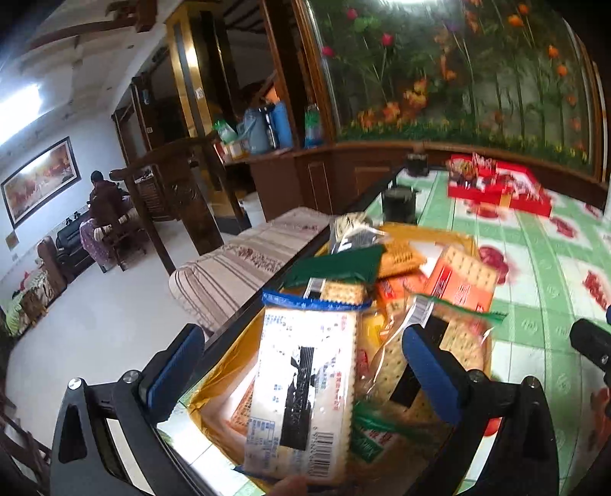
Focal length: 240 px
(1) Quick sanity check: the surface at (x=164, y=135) more than 6 meters out from the camera? Reply YES or NO.
Solution: NO
(2) I need to know which is nearer the camera, the surface at (x=344, y=353) or the surface at (x=128, y=130).
Solution: surface at (x=344, y=353)
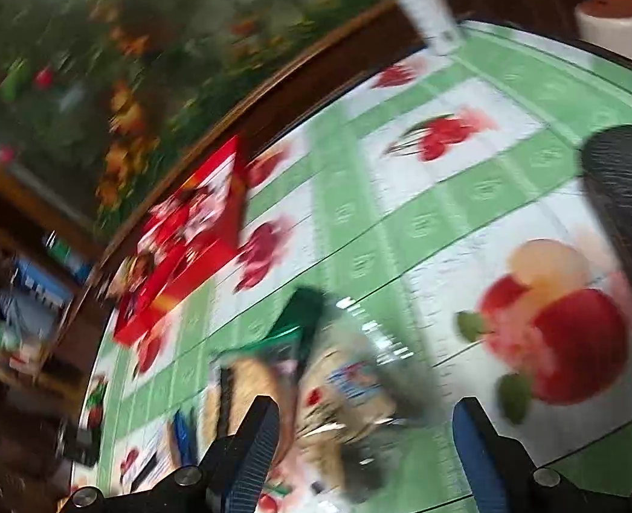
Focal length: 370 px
(3) Quick sanity check: the surface at (x=401, y=180) more than 0.2 meters out from the camera? Reply YES or NO.
Solution: YES
(4) I need to know which is nearer the camera, the surface at (x=223, y=459) or the surface at (x=480, y=105).
Solution: surface at (x=223, y=459)
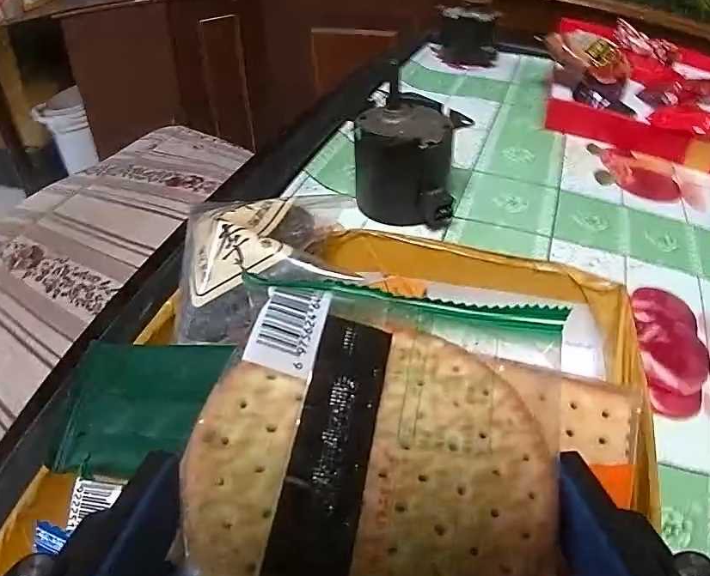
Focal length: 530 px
(5) Quick sanity check: the surface at (x=302, y=518) more than 0.04 meters out from the camera? Reply YES or NO.
Solution: YES
(6) I need to know which is nearer the camera, the surface at (x=131, y=106) or the surface at (x=699, y=7).
Solution: surface at (x=699, y=7)
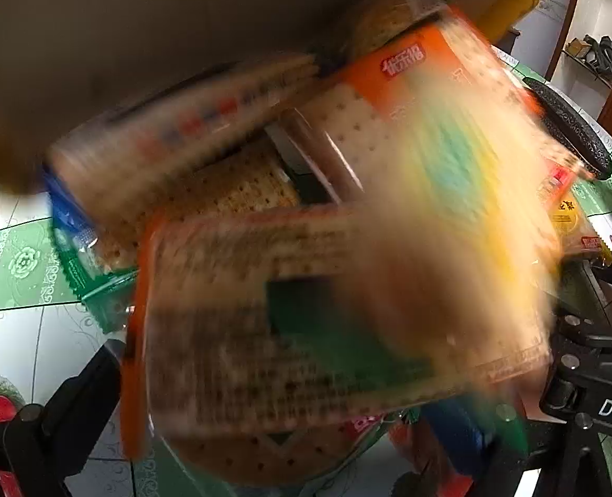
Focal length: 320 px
(7) I need to know which is nearer the camera, the surface at (x=376, y=485) or the surface at (x=9, y=268).
Solution: surface at (x=376, y=485)
